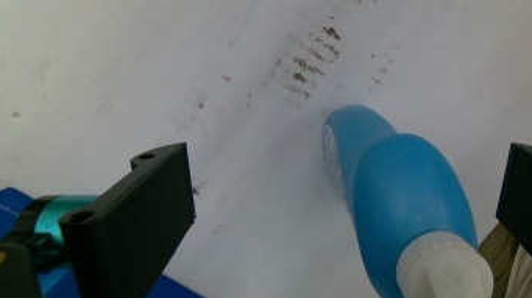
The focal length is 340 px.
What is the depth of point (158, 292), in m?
0.29
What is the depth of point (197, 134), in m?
0.29
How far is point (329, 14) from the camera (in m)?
0.28
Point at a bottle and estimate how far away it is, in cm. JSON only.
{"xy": [393, 178], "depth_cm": 14.3}
